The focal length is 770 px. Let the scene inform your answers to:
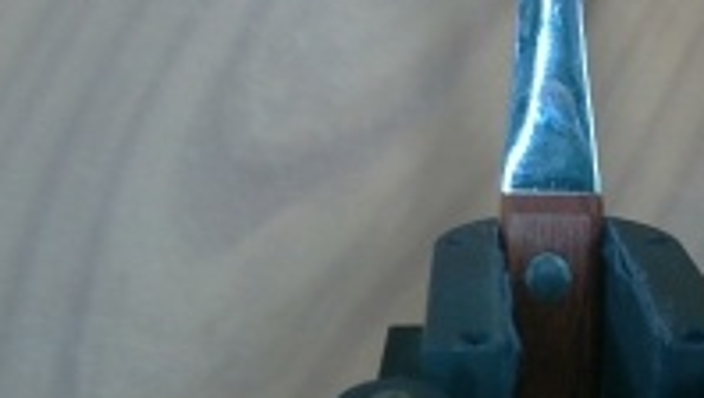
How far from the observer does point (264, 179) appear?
0.405ft

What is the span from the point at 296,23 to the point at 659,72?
0.058 meters

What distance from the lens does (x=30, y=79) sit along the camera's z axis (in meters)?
0.129

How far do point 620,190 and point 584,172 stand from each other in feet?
0.114

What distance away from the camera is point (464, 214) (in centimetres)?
12.0

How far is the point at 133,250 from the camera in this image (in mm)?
125

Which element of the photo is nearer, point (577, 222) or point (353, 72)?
point (577, 222)

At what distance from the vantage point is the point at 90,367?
0.124m

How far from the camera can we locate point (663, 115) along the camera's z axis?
0.118 metres

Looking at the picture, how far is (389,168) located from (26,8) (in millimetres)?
61

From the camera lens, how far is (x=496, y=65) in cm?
12.1

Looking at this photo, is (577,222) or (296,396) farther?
(296,396)

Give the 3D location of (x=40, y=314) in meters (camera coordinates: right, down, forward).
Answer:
(-0.046, 0.018, 0.125)

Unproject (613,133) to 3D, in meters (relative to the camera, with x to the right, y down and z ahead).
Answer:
(0.042, -0.011, 0.119)

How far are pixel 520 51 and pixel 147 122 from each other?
6.2 cm

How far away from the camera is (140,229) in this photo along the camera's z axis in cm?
12.5

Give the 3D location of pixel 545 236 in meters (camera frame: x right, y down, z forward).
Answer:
(0.023, 0.004, 0.087)

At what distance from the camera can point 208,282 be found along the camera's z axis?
12.3 centimetres

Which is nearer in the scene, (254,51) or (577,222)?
(577,222)

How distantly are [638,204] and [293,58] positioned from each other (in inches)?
2.33
